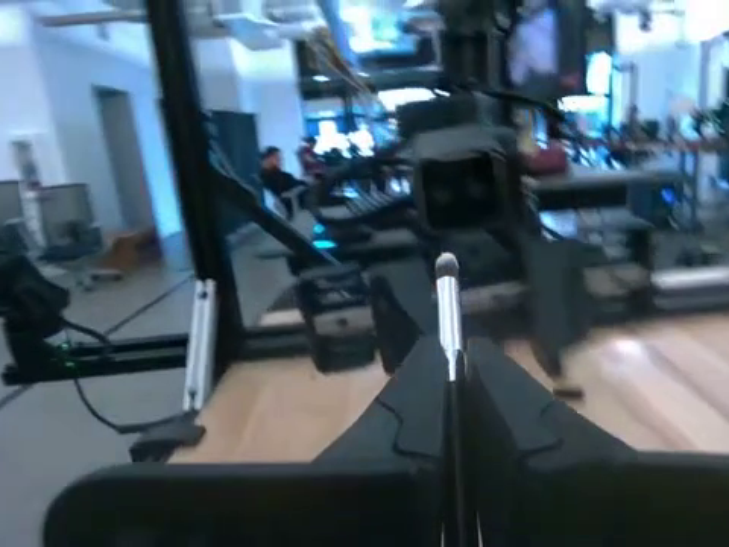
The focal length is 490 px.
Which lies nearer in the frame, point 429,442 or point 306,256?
point 429,442

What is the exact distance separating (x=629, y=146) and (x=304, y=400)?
4789 millimetres

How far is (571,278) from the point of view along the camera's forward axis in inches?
8.66

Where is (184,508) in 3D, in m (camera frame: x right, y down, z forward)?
(-0.013, 0.017, 0.036)

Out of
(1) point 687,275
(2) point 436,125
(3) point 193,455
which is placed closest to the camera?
(2) point 436,125

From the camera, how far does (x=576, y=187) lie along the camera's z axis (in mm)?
883

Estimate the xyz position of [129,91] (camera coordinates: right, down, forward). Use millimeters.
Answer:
(-2336, -1818, 5107)

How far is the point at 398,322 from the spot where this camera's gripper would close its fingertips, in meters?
0.115

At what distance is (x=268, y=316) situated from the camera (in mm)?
725

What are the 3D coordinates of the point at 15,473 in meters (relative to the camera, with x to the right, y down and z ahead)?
(-1.325, 0.764, 1.967)

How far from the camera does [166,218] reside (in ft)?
17.693

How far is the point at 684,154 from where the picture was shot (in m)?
4.181

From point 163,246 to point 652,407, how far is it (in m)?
5.478

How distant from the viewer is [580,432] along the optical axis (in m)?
0.063

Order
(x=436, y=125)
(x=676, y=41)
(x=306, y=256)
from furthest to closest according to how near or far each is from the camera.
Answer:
(x=676, y=41) > (x=306, y=256) > (x=436, y=125)

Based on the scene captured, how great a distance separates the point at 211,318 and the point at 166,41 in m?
0.299

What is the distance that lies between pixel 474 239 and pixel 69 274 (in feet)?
15.219

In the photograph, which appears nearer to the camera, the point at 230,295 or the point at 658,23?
the point at 230,295

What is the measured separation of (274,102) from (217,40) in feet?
2.394

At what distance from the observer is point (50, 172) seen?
4.393 meters

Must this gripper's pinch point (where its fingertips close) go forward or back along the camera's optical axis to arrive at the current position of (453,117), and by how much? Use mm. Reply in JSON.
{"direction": "forward", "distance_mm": 184}

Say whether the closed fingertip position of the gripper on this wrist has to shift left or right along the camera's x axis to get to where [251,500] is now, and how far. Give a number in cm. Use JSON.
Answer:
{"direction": "left", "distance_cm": 2.7}

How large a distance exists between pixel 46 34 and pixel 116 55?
0.691m

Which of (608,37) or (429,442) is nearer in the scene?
(429,442)

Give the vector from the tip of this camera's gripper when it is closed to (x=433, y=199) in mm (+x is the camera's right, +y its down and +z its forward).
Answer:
(15, -56, 134)

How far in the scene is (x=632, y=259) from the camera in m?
0.237

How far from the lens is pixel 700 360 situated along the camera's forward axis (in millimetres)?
480
